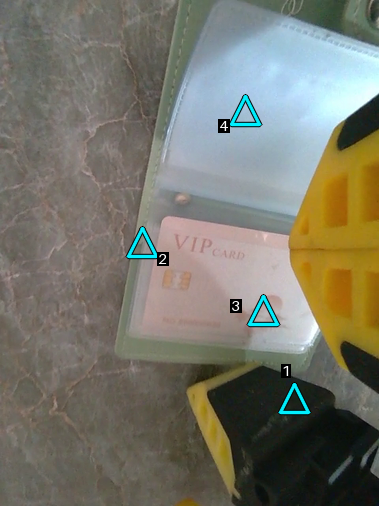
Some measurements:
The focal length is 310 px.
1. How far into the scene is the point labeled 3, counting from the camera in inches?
From the lens, the point labeled 3 is about 6.1 inches away.
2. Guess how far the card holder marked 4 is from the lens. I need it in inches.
The z-distance from the camera to the card holder marked 4 is 4.4 inches.
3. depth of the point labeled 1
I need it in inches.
From the viewpoint of this photo, the point labeled 1 is 5.2 inches away.
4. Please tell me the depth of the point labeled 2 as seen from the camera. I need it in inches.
Seen from the camera, the point labeled 2 lies at a depth of 5.3 inches.
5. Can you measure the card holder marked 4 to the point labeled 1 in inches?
Straight-line distance, the card holder marked 4 to the point labeled 1: 4.7 inches.
